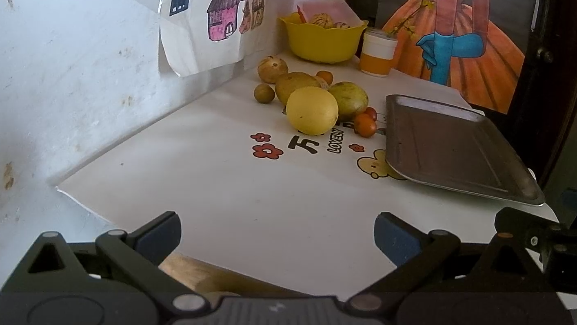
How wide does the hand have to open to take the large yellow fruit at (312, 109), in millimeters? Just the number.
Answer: 59
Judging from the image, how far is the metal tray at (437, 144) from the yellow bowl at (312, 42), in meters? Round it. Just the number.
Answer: 0.38
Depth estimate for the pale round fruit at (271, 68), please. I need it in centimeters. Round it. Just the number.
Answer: 50
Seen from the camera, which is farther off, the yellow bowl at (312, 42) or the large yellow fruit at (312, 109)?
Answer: yellow bowl
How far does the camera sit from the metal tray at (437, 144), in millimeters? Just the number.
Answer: 377
